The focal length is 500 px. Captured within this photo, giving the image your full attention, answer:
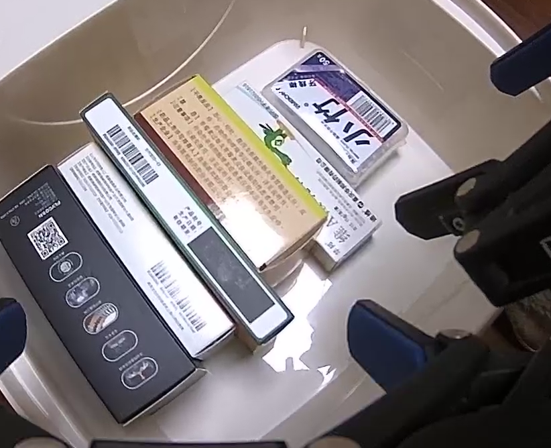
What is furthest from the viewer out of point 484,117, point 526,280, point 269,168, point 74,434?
point 484,117

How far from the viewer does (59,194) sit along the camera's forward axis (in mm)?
237

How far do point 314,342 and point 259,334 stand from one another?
0.091 m

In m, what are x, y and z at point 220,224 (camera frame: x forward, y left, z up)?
(0.232, 0.025, 0.000)

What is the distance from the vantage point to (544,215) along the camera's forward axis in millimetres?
107

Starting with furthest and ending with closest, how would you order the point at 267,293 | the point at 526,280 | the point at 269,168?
the point at 269,168 > the point at 267,293 > the point at 526,280

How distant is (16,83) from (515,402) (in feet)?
0.808

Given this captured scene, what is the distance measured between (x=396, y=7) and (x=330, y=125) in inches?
3.67

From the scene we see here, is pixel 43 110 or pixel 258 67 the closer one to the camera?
pixel 43 110

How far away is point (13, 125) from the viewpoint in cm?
23.5

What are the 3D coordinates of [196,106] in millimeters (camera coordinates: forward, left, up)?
(267, 42, 63)

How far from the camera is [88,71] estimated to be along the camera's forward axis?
25.0cm

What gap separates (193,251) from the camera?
226 millimetres

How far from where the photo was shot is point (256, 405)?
0.926 feet

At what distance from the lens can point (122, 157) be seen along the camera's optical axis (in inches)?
9.48

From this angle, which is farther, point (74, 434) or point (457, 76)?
point (457, 76)

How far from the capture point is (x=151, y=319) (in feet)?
0.724

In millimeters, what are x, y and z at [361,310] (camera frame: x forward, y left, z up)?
(137, -24, -24)

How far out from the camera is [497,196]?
0.142m

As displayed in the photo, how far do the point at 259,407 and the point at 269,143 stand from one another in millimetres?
160

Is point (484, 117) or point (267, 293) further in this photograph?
point (484, 117)

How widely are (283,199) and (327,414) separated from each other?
0.126 metres

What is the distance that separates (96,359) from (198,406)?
0.284 feet
